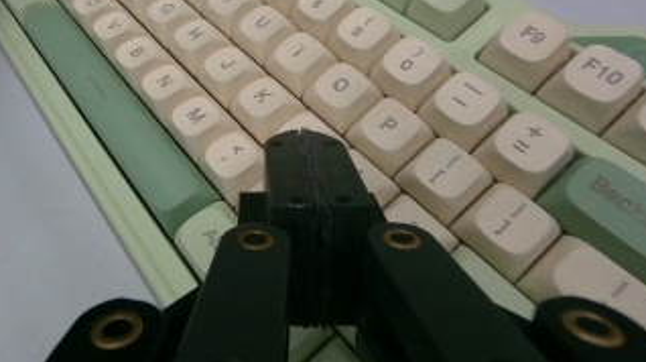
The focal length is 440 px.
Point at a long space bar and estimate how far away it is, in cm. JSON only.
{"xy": [173, 188], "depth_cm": 12.4}
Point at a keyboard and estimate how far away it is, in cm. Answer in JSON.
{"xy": [218, 21], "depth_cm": 15.7}
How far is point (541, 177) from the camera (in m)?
0.104
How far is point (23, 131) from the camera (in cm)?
18.0
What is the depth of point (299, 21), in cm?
14.8
